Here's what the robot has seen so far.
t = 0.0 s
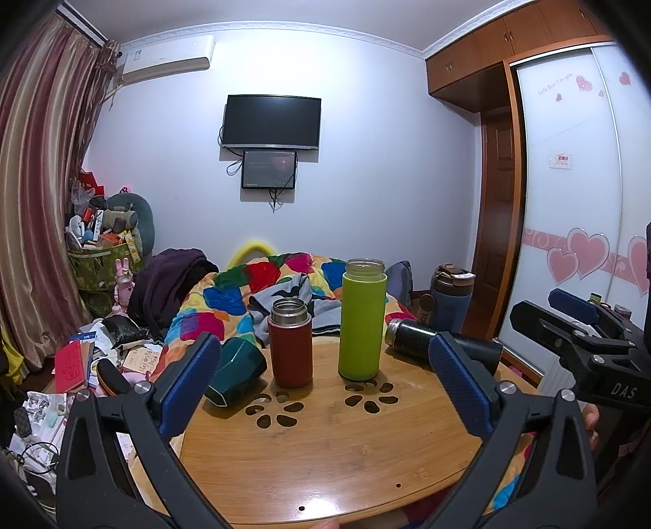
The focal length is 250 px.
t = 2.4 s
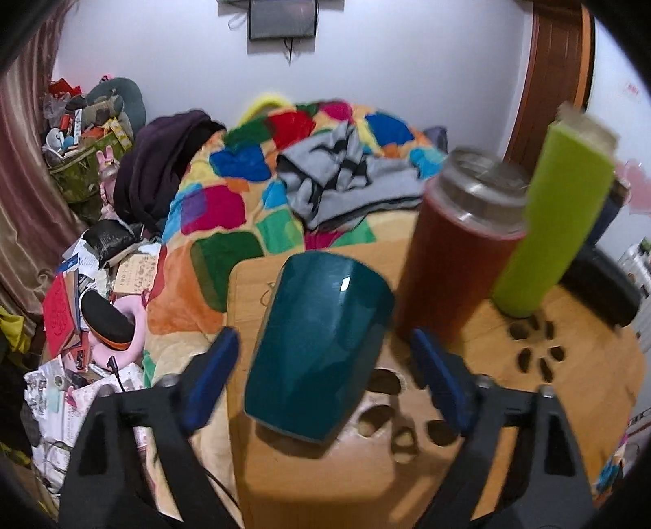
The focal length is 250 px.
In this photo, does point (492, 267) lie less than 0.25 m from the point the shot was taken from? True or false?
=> True
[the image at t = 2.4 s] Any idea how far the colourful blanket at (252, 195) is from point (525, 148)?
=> 2.455 m
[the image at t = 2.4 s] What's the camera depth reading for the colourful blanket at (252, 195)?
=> 0.557 m
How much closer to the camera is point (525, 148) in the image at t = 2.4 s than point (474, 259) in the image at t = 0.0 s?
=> 0.812 m
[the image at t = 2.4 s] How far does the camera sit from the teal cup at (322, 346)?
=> 0.104 m
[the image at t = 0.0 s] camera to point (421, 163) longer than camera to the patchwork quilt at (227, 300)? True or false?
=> True
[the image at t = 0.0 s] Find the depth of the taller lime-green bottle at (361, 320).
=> 0.334 m
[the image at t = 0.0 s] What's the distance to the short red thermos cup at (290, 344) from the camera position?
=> 0.316 m
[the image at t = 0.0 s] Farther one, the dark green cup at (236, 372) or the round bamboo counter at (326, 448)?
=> The dark green cup
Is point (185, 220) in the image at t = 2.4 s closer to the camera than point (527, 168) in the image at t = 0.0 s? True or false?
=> True
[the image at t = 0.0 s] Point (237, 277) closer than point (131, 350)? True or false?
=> False
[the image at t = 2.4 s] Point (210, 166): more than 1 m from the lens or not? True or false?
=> False
